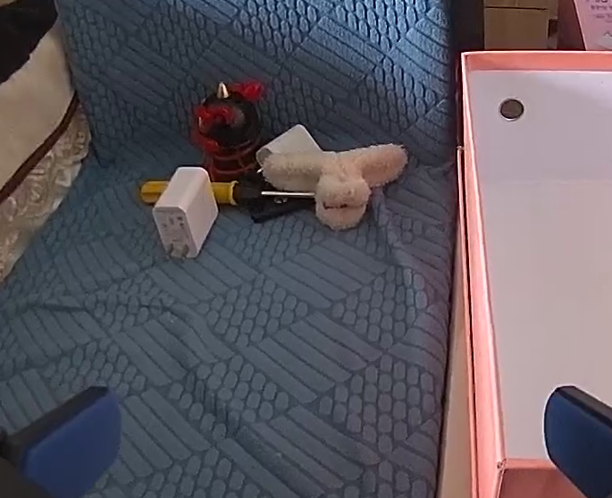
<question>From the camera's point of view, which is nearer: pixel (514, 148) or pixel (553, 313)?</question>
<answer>I'd say pixel (553, 313).</answer>
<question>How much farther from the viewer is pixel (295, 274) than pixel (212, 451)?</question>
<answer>10.6 cm behind.</answer>
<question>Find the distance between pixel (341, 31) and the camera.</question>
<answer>52.3 cm.</answer>
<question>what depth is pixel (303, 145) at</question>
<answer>It's about 56.1 cm away.</answer>
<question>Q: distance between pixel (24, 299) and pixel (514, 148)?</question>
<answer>~41.1 cm</answer>
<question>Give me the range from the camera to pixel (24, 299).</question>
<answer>49.5 cm or so.</answer>
